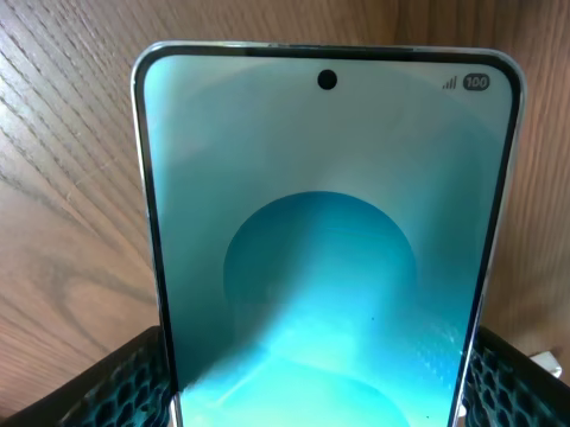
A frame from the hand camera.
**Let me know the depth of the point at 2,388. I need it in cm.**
About 31.4cm.

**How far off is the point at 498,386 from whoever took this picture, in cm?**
Depth: 7.2cm.

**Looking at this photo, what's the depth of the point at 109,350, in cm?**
That's 30.7cm.

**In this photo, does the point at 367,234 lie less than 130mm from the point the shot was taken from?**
Yep.

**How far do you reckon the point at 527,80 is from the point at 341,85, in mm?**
That's roughly 196mm.

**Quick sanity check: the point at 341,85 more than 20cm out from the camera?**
Nope.

